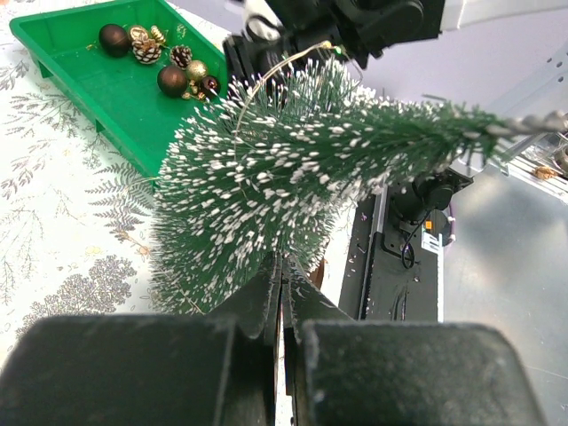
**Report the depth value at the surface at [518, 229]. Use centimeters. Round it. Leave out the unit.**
71

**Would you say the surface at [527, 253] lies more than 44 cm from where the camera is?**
yes

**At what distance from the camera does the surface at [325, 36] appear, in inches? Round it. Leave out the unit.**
13

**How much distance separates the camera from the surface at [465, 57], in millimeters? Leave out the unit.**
692

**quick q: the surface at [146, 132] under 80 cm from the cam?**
yes

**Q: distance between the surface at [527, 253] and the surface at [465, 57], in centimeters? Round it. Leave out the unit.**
41

